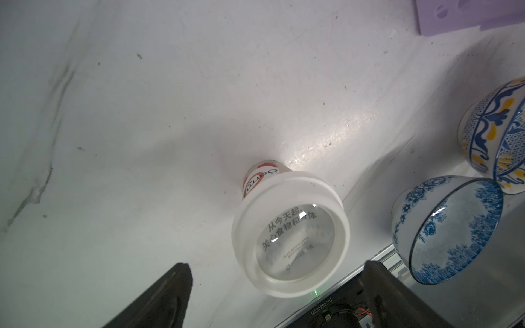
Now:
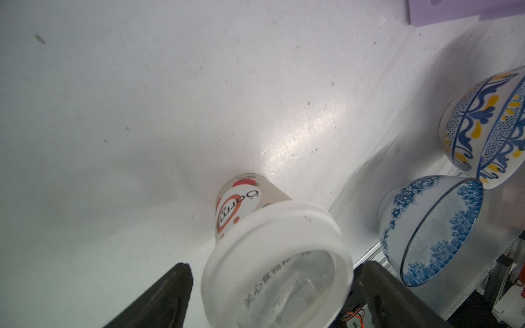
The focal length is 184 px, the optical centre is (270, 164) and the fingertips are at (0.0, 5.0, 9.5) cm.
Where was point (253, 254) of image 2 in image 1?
[267, 201]
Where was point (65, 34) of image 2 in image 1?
[153, 52]
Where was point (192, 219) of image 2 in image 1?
[224, 195]
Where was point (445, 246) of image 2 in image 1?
[464, 250]
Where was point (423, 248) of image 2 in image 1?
[440, 251]
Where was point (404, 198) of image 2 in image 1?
[415, 195]
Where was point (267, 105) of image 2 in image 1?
[288, 104]
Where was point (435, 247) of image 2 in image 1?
[453, 251]
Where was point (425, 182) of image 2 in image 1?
[436, 181]
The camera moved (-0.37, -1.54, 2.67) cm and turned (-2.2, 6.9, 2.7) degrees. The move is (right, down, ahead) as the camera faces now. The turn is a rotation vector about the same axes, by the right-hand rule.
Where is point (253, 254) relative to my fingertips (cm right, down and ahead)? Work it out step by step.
Match in image 1: (267, 201)
Lens distortion: small
Corrected for the turn = (267, 201) rotated by (2.2, -6.9, -2.7) degrees = (246, 195)
Shift in y = 195 − 254 = -59 px
Pixels from centre = 195 − 164 = 31 px
Depth = (focal length × move down − pixels from centre × move ahead) / shift = (184 × (-1.54) − 31 × 2.67) / (-59) = (-283.36 − 82.77) / (-59) = -366.13 / (-59) = 6.2 cm
Right of the camera = (x − centre x) × depth / focal length = (253 − 270) × 6.2 / 184 = -0.6 cm
Down from the camera = (y − centre y) × depth / focal length = (254 − 164) × 6.2 / 184 = 3.0 cm
Offset = (right, down, depth) − fingertips = (-0.6, 3.0, 6.2) − (0.0, 5.0, 9.5) = (-0.6, -2.0, -3.3) cm
Between the fingers? no
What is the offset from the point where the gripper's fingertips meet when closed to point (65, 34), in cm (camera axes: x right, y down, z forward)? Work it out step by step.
Match in image 1: (153, 52)
Lens distortion: small
Corrected for the turn = (153, 52) rotated by (2.2, -6.9, -2.7) degrees = (109, 38)
Shift in x = 109 − 65 = 44 px
Pixels from centre = 109 − 270 = -161 px
Depth = (focal length × move right − pixels from centre × move ahead) / shift = (184 × (-0.37) − (-161) × 2.67) / 44 = (-68.08 − (-429.87)) / 44 = 361.79 / 44 = 8.2 cm
Right of the camera ≈ -9.2 cm
Down from the camera ≈ -5.4 cm
Offset = (right, down, depth) − fingertips = (-9.2, -5.4, 8.2) − (0.0, 5.0, 9.5) = (-9.2, -10.4, -1.3) cm
Between the fingers? no
